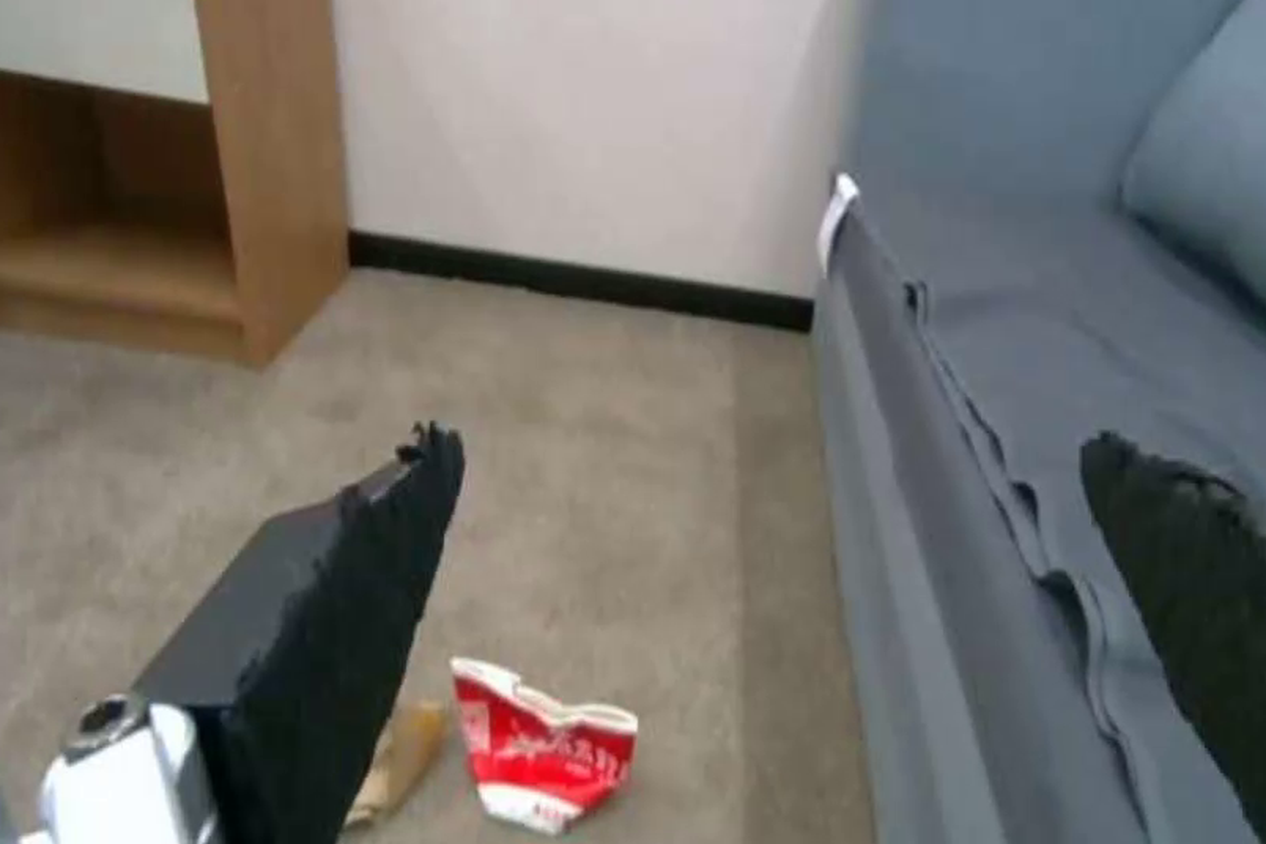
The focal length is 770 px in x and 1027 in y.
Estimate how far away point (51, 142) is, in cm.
114.9
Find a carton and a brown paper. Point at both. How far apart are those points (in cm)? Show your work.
Carton: at (540, 744), depth ~ 66.8 cm
Brown paper: at (399, 756), depth ~ 65.7 cm
Gap in the image plane ~ 11.9 cm
Depth gap = 66.8 - 65.7 = 1.1 cm
Distance = sqrt(gap in the image plane**2 + depth gap**2) = sqrt(11.9**2 + 1.1**2) = 12.0 cm
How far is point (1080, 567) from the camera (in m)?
0.422
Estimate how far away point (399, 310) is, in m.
1.261
